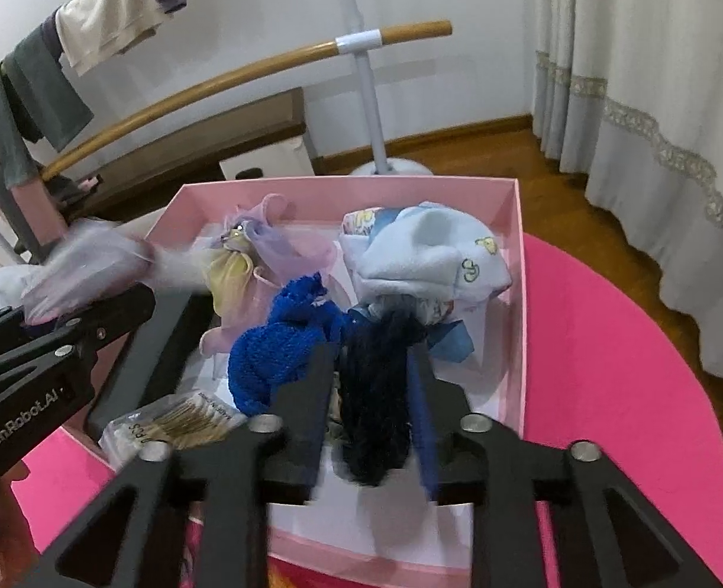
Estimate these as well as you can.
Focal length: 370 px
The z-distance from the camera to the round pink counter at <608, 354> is 19.0 cm.
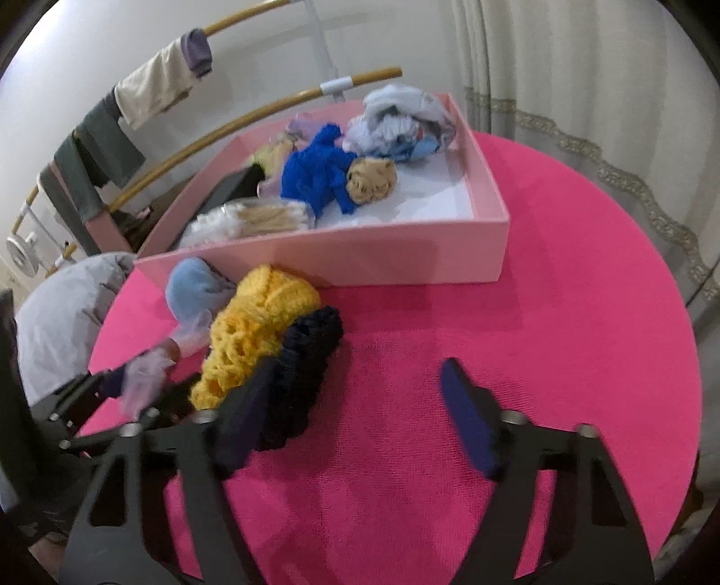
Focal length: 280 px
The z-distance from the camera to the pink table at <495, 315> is 14.0 cm.
